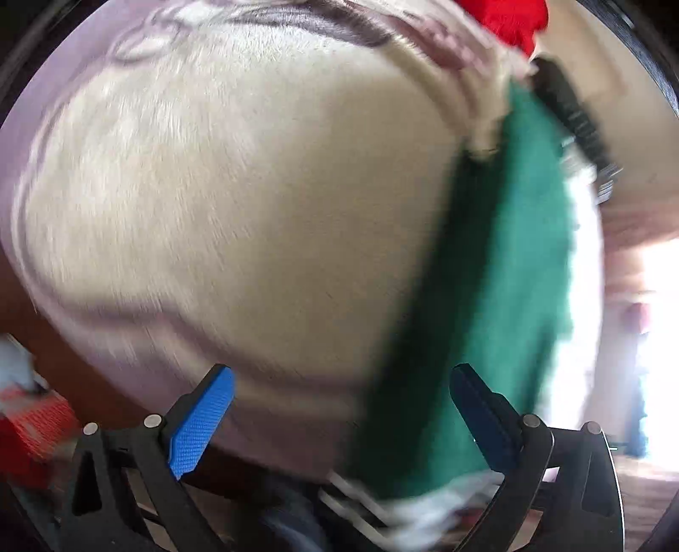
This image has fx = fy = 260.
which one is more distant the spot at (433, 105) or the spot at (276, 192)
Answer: The spot at (433, 105).
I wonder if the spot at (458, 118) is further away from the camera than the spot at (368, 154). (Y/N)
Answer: Y.
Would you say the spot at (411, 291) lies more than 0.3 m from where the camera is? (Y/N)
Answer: N.
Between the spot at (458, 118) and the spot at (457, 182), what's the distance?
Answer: 0.101 m.
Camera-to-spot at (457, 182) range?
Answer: 0.211 m.
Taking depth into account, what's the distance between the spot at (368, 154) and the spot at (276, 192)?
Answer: 0.085 m.
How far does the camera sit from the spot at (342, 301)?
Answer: 0.187 m.
